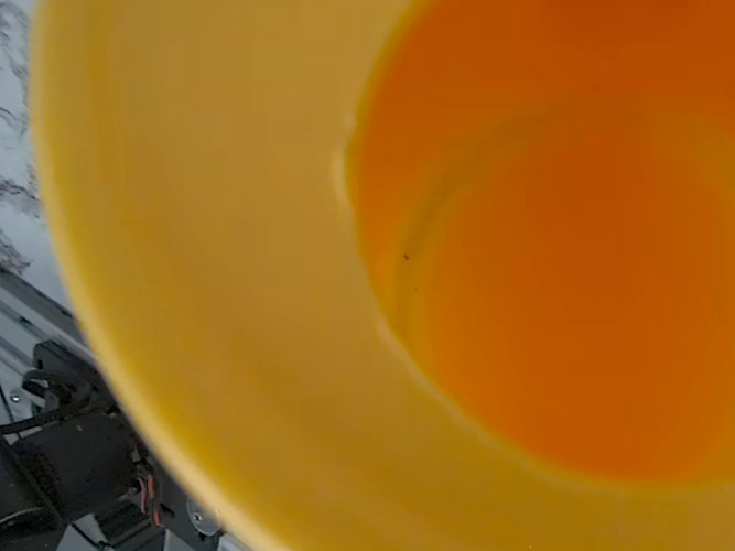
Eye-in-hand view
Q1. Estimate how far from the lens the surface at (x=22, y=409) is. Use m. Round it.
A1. Roughly 0.68 metres.

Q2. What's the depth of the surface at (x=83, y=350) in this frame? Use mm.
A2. 612 millimetres.

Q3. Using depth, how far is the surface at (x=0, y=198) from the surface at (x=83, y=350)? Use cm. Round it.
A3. About 13 centimetres, straight-line.

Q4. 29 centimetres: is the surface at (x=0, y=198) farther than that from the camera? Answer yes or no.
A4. yes

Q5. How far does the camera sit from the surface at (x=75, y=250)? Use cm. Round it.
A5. I'd say 7 centimetres.

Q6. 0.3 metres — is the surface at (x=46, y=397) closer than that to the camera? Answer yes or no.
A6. no

